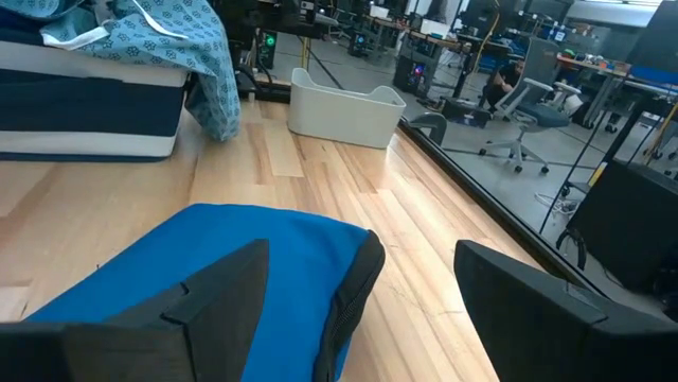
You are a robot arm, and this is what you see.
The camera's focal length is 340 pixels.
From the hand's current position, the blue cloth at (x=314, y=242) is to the left.
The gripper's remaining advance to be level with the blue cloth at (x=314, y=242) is 11 cm.
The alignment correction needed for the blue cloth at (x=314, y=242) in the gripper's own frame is 3 cm to the left and 6 cm down.
